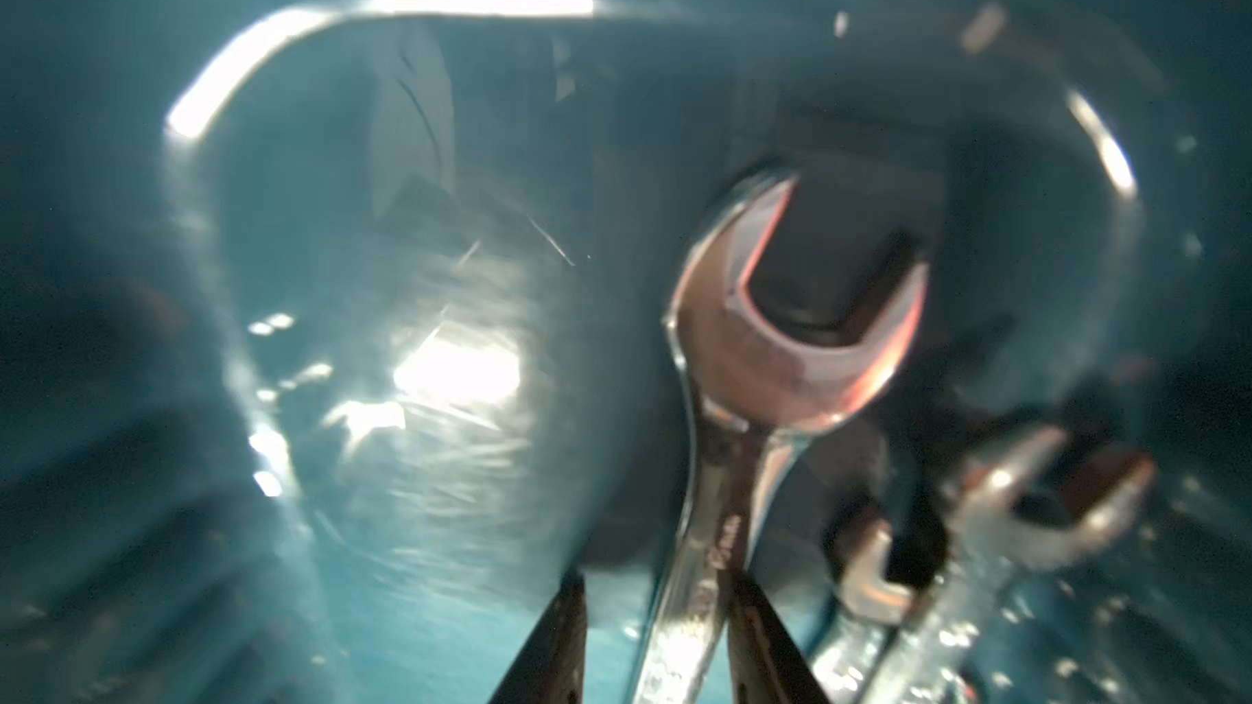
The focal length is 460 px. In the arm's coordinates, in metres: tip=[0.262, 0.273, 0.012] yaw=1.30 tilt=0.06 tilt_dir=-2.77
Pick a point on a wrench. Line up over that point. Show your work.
Wrench: pixel (784, 346)
Spot straight below the gripper: (654, 617)
Gap right in the image ≈ 0.019 m
Gap up in the image ≈ 0.059 m
Image right, in the arm's axes = (cos(yaw), sin(yaw)) = (cos(1.30), sin(1.30)) = (0.267, 0.964)
Image up, in the arm's axes = (-sin(yaw), cos(yaw)) = (-0.964, 0.267)
Move = gap right · image right + gap up · image up = 0.019 · (0.267, 0.964) + 0.059 · (-0.964, 0.267) = (-0.052, 0.034) m
New position = tip + move = (0.262, 0.273) + (-0.052, 0.034) = (0.210, 0.307) m
Length of the move = √((-0.052)² + 0.034²) = 0.062 m
Lined up to begin with (within 0.02 m)? 0.062 ≥ 0.02, so no
